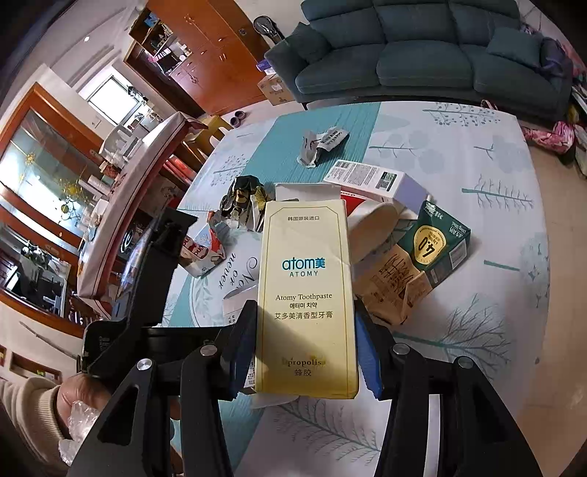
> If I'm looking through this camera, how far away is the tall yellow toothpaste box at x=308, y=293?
110 mm
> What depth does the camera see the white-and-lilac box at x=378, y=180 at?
197 mm
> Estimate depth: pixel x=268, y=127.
393 mm
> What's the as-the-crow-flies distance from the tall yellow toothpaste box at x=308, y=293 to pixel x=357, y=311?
26 mm
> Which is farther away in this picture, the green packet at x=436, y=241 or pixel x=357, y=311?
The green packet at x=436, y=241
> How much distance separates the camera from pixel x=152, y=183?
1501 mm
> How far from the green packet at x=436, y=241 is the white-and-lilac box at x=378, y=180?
82 mm
